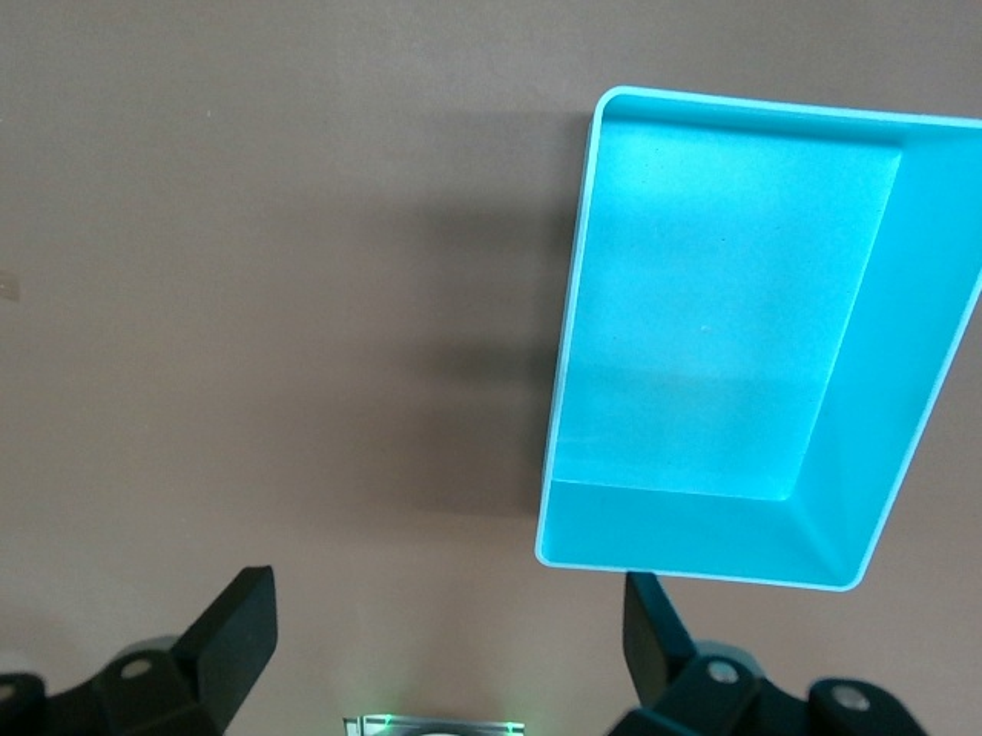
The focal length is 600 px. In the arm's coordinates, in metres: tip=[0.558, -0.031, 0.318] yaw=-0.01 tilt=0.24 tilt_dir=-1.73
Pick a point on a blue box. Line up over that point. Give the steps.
Blue box: at (775, 272)
Where the gripper would land: (491, 302)
Offset right in the picture ≈ 0.217 m
Offset up in the picture ≈ 0.024 m
Picture right, in the arm's axes = (cos(yaw), sin(yaw)) = (cos(-0.01), sin(-0.01)) = (1.000, -0.010)
Picture up, in the arm's axes = (-sin(yaw), cos(yaw)) = (0.010, 1.000)
Move = offset right × picture right + offset up × picture up = 0.217 × (1.000, -0.010) + 0.024 × (0.010, 1.000) = (0.217, 0.022) m
New position = tip + move = (0.558, -0.031) + (0.217, 0.022) = (0.775, -0.009) m
Length of the move = √(0.217² + 0.022²) = 0.218 m
Lined up already (within 0.02 m)? 0.218 ≥ 0.02, so no
